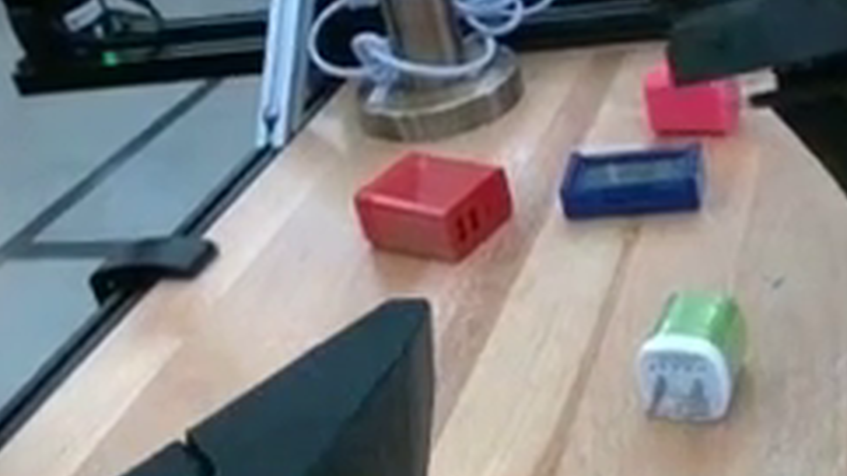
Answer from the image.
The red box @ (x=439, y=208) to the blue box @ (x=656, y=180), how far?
9.6 centimeters.

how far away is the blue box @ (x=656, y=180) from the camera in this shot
50.3 centimeters.

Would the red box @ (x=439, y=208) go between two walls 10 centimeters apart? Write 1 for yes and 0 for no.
1

